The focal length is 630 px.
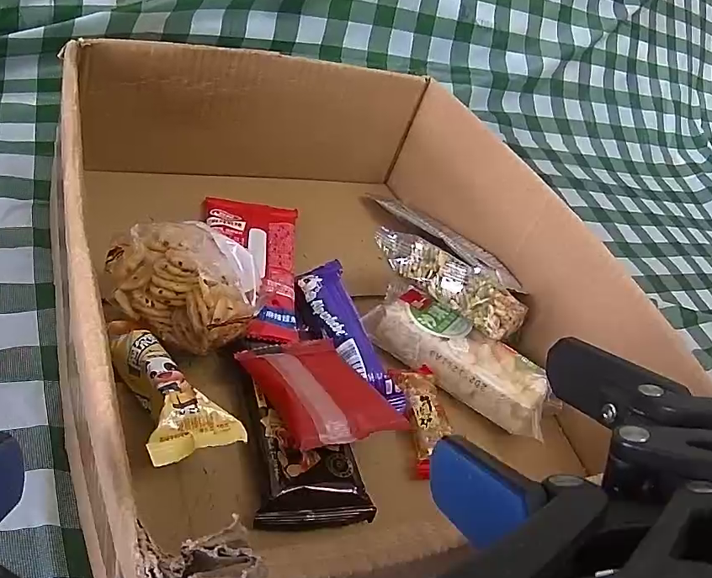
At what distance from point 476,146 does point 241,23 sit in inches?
12.42

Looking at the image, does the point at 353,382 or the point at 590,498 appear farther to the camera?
the point at 353,382

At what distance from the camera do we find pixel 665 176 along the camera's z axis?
917mm

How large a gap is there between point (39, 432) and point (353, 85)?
325mm

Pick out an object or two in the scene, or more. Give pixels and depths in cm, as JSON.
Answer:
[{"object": "purple bar", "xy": [341, 321], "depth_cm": 34.8}, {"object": "red bar", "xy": [320, 393], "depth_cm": 28.8}, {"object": "yellow pack", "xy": [177, 401], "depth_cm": 24.2}, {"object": "open cardboard box", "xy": [240, 124], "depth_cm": 43.7}, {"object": "white rice cake pack", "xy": [459, 368], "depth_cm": 35.1}]

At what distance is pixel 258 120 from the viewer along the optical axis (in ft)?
1.448

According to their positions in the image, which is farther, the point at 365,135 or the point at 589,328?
the point at 365,135

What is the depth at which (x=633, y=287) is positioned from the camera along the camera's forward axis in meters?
0.331

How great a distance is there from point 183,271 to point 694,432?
23.3cm

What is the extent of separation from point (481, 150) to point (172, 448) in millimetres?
306

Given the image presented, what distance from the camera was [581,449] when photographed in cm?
36.2

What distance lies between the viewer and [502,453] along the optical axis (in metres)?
0.343

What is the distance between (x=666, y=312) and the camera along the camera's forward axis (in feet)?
2.007

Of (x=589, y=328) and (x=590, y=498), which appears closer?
(x=590, y=498)

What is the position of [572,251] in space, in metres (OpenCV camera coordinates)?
(0.135, -0.022, 0.371)

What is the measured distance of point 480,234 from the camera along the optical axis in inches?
17.42

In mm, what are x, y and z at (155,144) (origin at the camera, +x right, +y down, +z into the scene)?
(-140, -104, 420)

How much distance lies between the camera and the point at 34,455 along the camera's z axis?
273 mm
